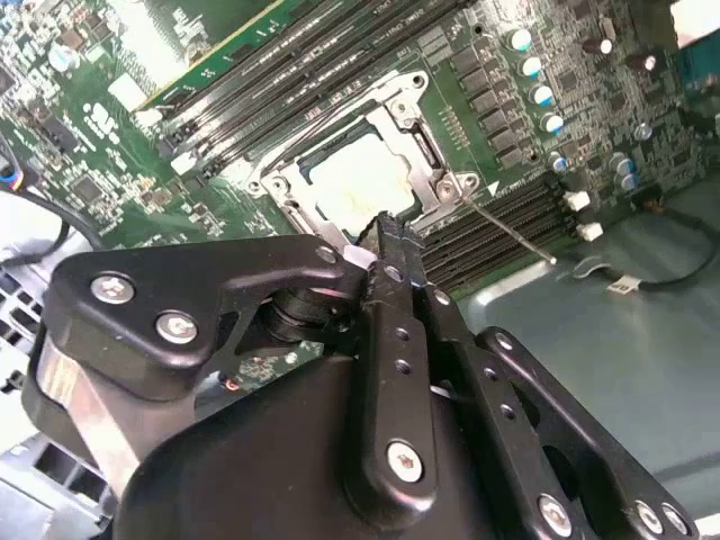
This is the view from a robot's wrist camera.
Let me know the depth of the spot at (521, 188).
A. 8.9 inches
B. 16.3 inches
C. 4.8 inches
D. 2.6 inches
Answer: A
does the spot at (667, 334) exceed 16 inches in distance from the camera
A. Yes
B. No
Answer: B
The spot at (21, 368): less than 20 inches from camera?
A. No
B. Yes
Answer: B
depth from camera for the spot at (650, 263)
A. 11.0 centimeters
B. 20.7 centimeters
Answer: B
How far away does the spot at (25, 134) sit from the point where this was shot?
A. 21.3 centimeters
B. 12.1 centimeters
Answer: A
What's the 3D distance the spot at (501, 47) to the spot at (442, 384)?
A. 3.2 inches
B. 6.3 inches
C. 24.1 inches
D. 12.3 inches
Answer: B
